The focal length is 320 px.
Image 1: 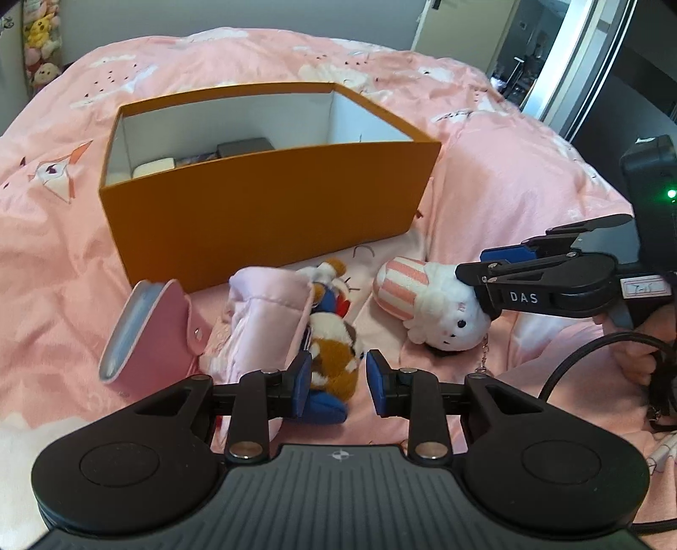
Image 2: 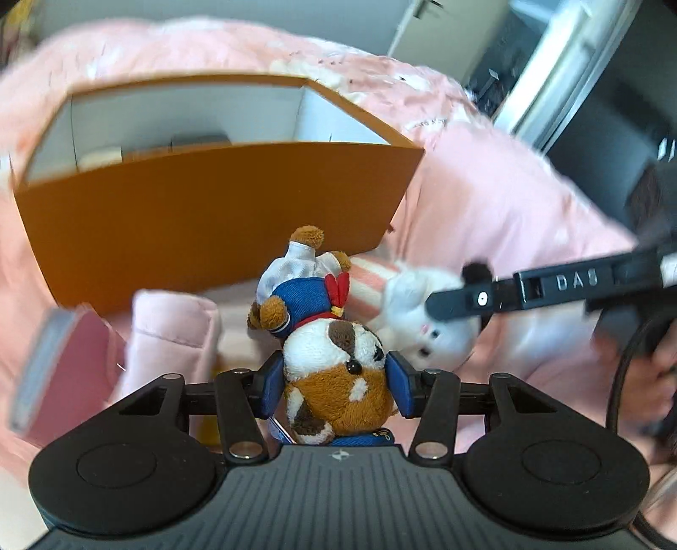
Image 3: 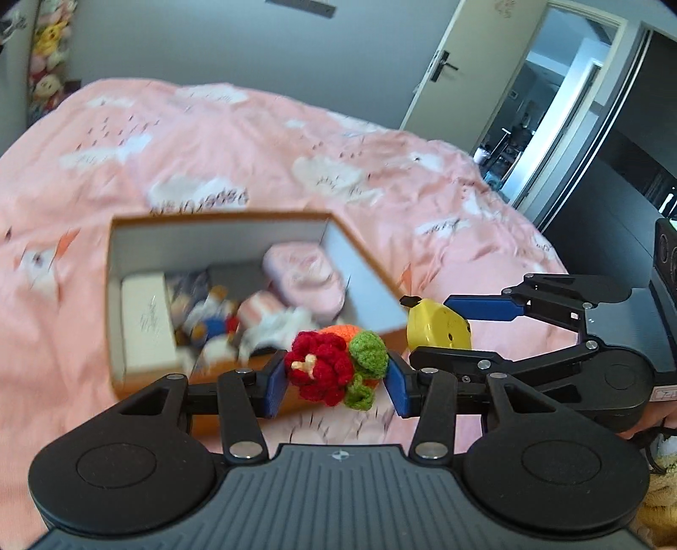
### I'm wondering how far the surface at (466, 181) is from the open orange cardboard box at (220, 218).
~0.788 m

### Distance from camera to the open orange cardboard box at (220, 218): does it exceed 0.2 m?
yes

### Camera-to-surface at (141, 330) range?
~0.274 m

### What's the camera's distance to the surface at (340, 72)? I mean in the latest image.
~1.397 m

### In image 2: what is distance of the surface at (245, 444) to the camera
~0.060 m

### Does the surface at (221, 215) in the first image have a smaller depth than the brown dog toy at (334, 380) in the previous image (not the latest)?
no

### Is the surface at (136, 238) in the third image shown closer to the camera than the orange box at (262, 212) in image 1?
no

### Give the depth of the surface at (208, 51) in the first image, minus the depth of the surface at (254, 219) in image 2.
0.212 m

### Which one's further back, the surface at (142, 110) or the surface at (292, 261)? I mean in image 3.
the surface at (142, 110)

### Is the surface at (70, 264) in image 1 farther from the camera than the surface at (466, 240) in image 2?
no

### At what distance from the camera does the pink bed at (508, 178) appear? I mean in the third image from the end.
~0.307 m

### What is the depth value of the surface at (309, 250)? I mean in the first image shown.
~0.274 m

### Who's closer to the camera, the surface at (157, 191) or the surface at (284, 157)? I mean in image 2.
the surface at (157, 191)

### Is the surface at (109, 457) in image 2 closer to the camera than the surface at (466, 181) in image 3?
yes

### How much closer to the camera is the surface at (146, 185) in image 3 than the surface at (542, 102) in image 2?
0.864 m

